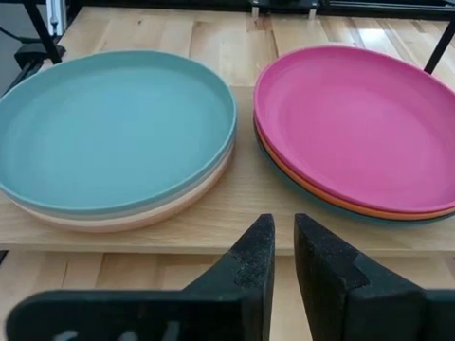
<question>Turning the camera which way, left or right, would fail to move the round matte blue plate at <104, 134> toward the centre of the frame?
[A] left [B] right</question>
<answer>[B]</answer>
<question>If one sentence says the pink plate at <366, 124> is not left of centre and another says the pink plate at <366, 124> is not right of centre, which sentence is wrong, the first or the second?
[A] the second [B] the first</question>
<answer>[A]</answer>
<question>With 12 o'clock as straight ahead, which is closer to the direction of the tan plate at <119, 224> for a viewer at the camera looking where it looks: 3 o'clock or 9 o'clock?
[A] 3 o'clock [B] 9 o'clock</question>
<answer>[B]</answer>
